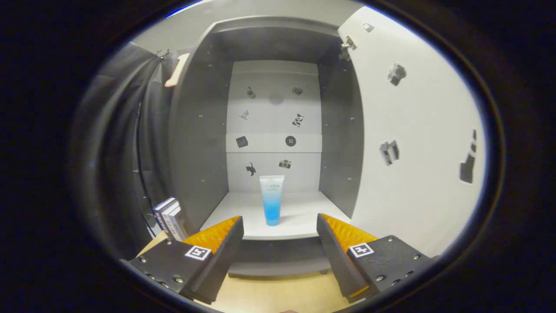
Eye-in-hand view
Estimate how far from the lens the open cabinet at (200, 143) is. Roughly is fine.
28 cm
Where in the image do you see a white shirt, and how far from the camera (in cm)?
The camera can't see the white shirt from here.
If you measured from the camera, would the white panel at (273, 142) or pixel (378, 235) be closer?
pixel (378, 235)
Please report the distance between the lens and the white bottom shelf. Roughly is fine.
30 cm
